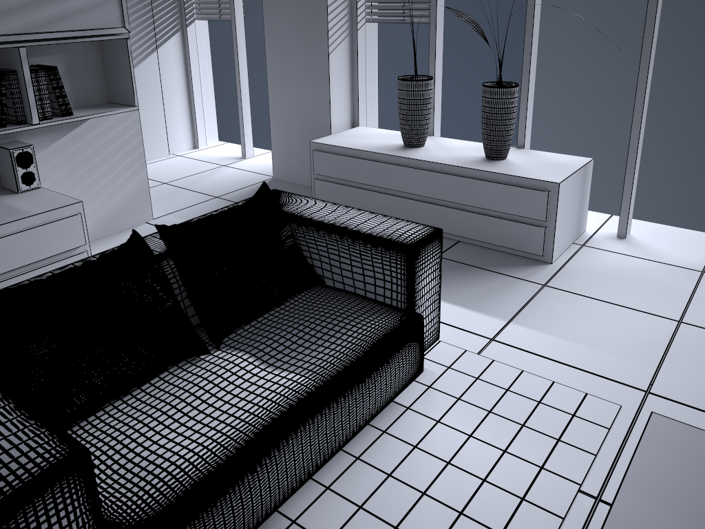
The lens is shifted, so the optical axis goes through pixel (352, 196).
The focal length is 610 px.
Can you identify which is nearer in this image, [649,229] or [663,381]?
[663,381]

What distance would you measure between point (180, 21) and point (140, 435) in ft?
14.8

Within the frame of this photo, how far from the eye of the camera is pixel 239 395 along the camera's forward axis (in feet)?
5.68

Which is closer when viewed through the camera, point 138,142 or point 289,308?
point 289,308

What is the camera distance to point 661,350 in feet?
8.02

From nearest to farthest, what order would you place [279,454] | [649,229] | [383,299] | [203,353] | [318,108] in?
[279,454] < [203,353] < [383,299] < [649,229] < [318,108]

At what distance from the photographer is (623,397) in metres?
2.17

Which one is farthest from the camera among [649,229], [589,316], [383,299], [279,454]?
[649,229]

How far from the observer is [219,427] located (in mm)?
1598

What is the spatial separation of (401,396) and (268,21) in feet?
10.1

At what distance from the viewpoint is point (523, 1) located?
1551 cm

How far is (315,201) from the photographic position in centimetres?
257

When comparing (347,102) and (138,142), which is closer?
(138,142)

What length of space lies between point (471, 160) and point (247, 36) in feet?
24.8

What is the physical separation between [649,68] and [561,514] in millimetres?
2408

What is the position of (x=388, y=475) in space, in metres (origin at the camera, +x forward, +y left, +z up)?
(1.83, -0.11, -0.84)

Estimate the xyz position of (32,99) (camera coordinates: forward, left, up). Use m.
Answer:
(2.94, 1.55, 0.47)

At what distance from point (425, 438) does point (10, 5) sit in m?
2.57

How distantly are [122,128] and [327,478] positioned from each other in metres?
2.58

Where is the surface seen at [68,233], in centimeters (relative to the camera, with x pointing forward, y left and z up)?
(289, 135, -18)

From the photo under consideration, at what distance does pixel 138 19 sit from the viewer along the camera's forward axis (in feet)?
16.6

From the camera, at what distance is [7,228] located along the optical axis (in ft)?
8.80

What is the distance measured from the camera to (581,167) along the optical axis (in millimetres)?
3339
